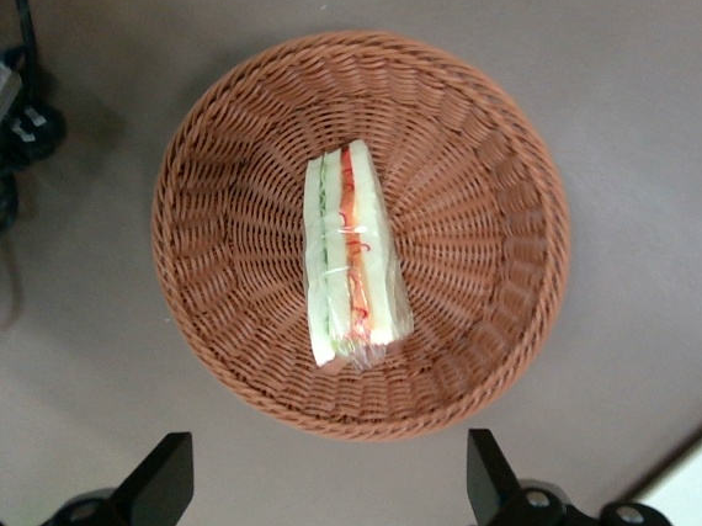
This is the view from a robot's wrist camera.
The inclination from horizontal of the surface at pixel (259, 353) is 49°.
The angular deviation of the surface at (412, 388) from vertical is 41°.
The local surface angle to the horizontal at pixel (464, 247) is 9°.
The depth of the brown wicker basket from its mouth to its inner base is 0.043m.
